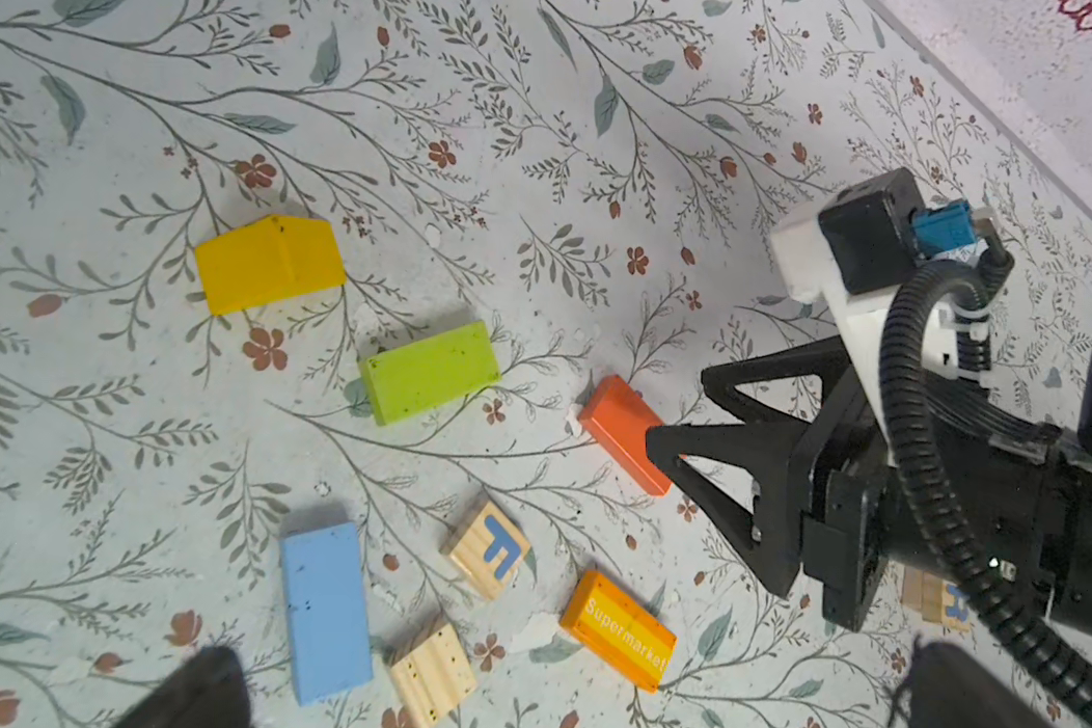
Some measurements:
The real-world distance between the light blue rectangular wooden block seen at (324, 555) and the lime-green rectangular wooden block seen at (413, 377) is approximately 3 inches.
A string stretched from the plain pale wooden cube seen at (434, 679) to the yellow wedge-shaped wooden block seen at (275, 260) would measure 7 inches.
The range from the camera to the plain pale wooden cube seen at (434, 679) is 12 inches.
